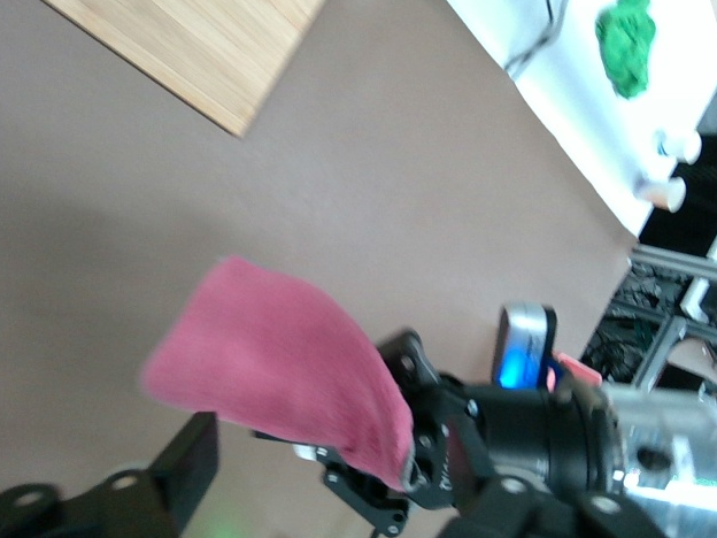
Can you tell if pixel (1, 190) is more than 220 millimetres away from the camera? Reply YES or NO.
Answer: YES
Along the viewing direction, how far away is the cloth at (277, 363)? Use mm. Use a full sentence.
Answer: The distance from the camera to the cloth at (277, 363) is 195 millimetres.
